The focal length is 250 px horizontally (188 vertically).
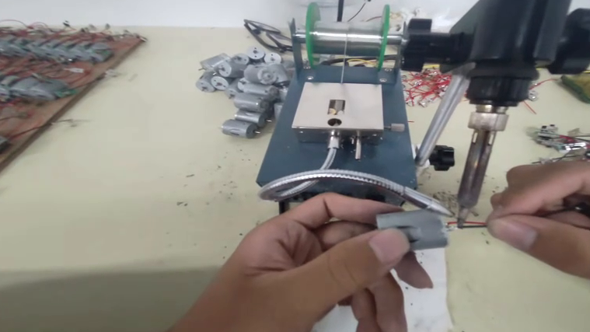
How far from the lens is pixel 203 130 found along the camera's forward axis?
324 mm

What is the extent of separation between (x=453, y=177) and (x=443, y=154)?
2.54 inches

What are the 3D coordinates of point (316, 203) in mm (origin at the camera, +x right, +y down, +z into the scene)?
(13, 29, 152)

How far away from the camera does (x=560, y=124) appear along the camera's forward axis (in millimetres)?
238

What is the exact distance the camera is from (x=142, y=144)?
0.323m

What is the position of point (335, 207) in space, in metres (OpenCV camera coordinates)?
(0.024, 0.031, 0.147)

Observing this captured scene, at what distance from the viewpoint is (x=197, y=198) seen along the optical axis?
267 mm

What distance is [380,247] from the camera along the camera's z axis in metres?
0.108

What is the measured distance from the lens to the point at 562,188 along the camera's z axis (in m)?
0.092

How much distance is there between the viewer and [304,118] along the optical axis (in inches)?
7.11

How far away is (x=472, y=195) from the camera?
0.311 feet

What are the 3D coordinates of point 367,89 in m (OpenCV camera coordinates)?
(0.054, -0.077, 0.179)

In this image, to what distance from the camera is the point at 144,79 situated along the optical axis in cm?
39.7
